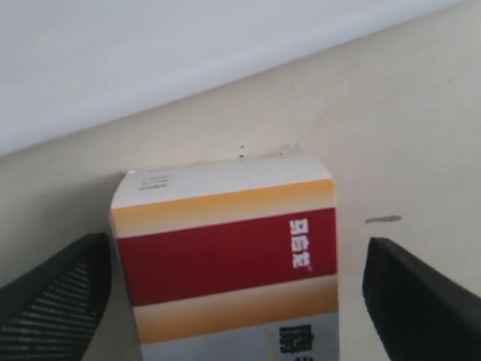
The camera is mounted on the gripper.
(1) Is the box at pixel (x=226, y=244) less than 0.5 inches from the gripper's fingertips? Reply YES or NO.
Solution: NO
